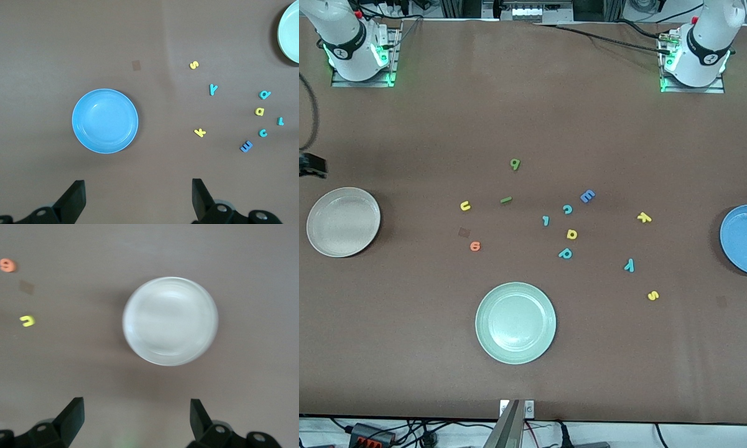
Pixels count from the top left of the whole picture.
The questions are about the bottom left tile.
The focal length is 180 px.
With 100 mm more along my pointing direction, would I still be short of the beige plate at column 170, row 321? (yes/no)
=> yes
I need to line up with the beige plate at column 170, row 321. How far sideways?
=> right 6 cm
